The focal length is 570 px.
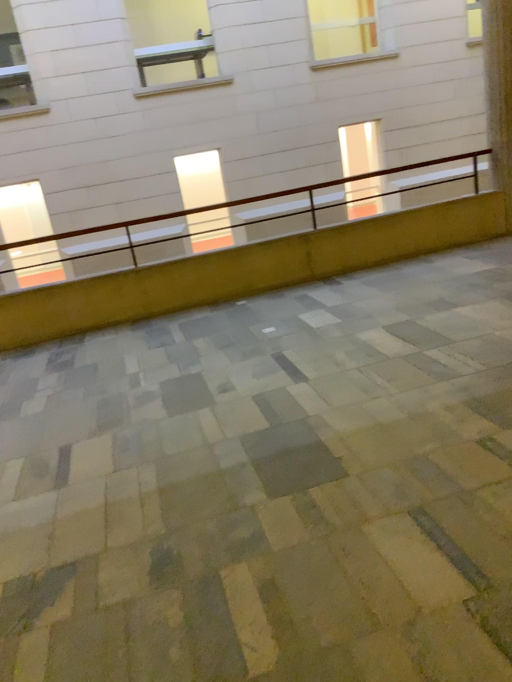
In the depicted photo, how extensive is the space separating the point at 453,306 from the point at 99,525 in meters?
3.02

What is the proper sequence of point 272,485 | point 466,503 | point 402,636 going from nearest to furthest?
1. point 402,636
2. point 466,503
3. point 272,485

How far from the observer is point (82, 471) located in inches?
111

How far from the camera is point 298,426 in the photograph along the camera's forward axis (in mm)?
2900

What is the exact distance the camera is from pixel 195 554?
2.10m

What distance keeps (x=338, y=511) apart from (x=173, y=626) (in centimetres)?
74

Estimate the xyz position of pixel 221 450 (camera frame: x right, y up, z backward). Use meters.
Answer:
(-0.16, -0.58, -2.80)

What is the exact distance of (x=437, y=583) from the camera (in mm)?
1767

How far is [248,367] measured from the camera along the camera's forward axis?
3.76 m

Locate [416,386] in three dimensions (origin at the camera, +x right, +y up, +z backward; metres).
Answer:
(0.87, -0.29, -3.08)

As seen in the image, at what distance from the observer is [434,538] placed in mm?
1955

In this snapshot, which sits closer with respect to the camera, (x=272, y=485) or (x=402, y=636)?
(x=402, y=636)

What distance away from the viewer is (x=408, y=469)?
237cm

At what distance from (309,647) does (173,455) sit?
1360 millimetres

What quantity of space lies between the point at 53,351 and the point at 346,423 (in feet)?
9.96

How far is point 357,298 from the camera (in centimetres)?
492

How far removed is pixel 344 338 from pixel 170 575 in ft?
7.62

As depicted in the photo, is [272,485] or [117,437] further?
[117,437]

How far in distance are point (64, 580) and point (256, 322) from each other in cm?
294

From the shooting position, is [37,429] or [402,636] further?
[37,429]

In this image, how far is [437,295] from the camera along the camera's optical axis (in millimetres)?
4574

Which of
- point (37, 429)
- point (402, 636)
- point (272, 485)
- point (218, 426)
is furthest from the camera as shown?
point (37, 429)

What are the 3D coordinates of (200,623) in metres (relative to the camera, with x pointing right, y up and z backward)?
(-0.17, -0.91, -1.77)
